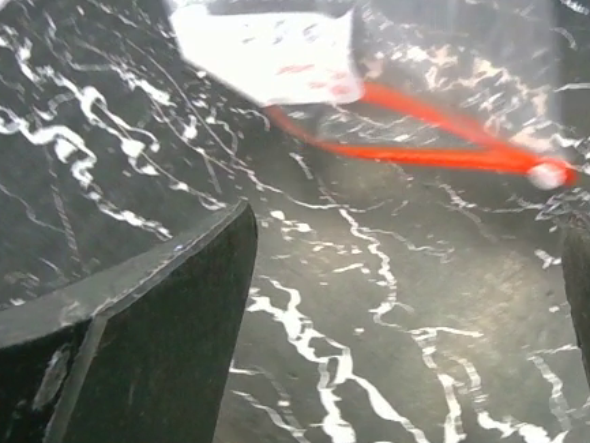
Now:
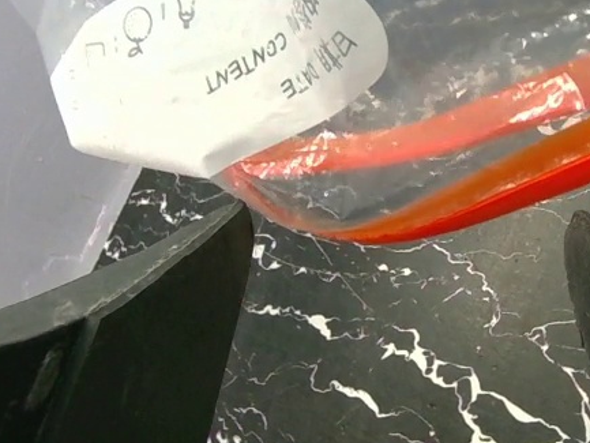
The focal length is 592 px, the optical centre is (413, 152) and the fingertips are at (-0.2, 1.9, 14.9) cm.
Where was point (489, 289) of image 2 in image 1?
[387, 274]
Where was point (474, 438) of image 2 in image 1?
[328, 420]
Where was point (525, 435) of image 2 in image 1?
[383, 431]
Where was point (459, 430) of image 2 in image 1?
[315, 407]
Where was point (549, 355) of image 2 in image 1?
[432, 357]
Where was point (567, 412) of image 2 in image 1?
[432, 420]
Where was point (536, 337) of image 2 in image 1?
[423, 337]
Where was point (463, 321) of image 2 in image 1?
[351, 298]
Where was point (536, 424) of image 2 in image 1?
[395, 423]
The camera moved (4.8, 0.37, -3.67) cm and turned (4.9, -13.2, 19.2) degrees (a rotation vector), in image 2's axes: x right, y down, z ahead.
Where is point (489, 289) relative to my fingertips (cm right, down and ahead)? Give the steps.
In image 1: (387, 274)
Lens distortion: small
Corrected for the turn = (387, 274) rotated by (-4.9, 13.2, -19.2) degrees = (576, 309)
Disparity in x = 576 − 489 = 87 px
Pixels from centre = 576 − 413 = 163 px
Depth = (focal length × move right − pixels from centre × move ahead) ÷ disparity = (592 × 4.8 − 163 × (-3.67)) ÷ 87 = (2841.6 − (-598.21)) ÷ 87 = 3439.81 ÷ 87 = 39.5 cm
Right of the camera = (x − centre x) × depth ÷ focal length = (489 − 413) × 39.5 ÷ 592 = 5.1 cm
Down from the camera = (y − centre y) × depth ÷ focal length = (289 − 152) × 39.5 ÷ 592 = 9.1 cm
From the fingertips = (right, down, depth) − fingertips = (5.1, 9.1, 39.5) − (-0.2, 1.9, 14.9) = (5.3, 7.2, 24.6) cm
Is that point where the fingertips would close? no
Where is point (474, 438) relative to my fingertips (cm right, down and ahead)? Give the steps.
In image 1: (328, 420)
Lens distortion: small
Corrected for the turn = (328, 420) rotated by (-4.9, 13.2, -19.2) degrees = (569, 477)
Disparity in x = 569 − 474 = 95 px
Pixels from centre = 569 − 413 = 156 px
Depth = (focal length × move right − pixels from centre × move ahead) ÷ disparity = (592 × 4.8 − 156 × (-3.67)) ÷ 95 = (2841.6 − (-572.52)) ÷ 95 = 3414.12 ÷ 95 = 35.9 cm
Right of the camera ≈ 3.8 cm
Down from the camera ≈ 17.5 cm
From the fingertips = (right, down, depth) − fingertips = (3.8, 17.5, 35.9) − (-0.2, 1.9, 14.9) = (4.0, 15.6, 21.0) cm
Is that point where the fingertips would close? no
